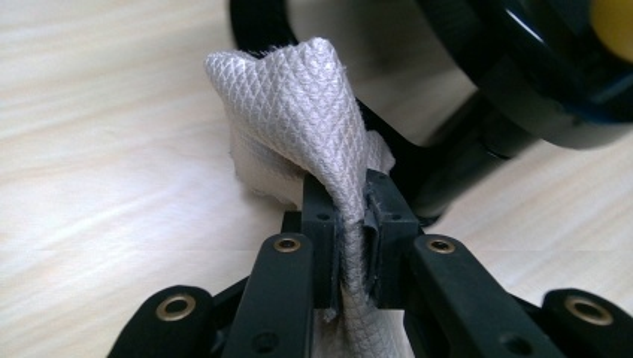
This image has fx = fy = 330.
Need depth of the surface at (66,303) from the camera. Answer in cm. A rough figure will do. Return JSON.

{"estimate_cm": 14}

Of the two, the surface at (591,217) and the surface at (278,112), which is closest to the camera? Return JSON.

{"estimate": "surface at (278,112)"}

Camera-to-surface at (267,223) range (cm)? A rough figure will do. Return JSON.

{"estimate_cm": 17}

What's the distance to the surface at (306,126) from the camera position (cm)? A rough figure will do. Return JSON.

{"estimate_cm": 9}

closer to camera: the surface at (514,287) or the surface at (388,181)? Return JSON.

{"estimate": "surface at (388,181)"}

